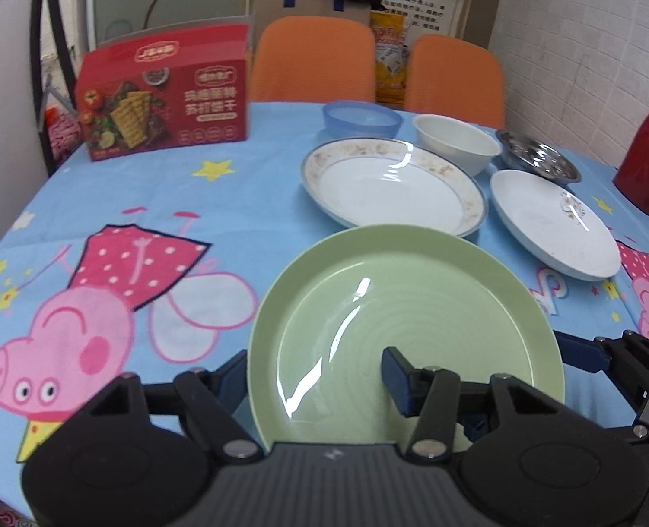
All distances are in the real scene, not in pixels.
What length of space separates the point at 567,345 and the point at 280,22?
988 millimetres

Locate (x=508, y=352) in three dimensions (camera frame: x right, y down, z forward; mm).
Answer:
(107, 52, 162)

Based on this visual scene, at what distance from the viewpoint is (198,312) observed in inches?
7.79

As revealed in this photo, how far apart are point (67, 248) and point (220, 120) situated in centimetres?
22.9

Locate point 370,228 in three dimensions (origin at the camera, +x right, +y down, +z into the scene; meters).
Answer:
(0.027, -0.021, 0.189)

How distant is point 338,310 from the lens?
0.173 meters

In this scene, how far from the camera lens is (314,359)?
0.155 meters

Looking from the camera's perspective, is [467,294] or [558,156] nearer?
[467,294]

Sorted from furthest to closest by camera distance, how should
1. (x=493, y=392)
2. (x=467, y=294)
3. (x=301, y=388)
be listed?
(x=467, y=294)
(x=301, y=388)
(x=493, y=392)

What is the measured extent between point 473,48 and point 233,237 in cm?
104.1

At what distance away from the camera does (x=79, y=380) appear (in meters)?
0.151

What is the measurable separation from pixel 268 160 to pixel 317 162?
0.233 feet

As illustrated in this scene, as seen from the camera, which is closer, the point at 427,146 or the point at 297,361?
the point at 297,361

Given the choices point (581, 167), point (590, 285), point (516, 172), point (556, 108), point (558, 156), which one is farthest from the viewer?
point (556, 108)

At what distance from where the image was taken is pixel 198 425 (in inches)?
2.64

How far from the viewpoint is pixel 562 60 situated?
2.213 feet

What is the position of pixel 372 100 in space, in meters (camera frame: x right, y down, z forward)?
(0.132, -0.464, 0.823)

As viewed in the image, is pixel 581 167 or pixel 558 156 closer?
pixel 558 156

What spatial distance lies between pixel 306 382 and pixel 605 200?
60.3cm

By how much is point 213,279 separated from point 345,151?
0.654 feet

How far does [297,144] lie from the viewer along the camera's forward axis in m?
0.378

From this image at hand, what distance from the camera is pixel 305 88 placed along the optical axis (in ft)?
2.703

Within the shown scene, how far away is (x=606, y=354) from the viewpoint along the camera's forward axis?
0.441 ft
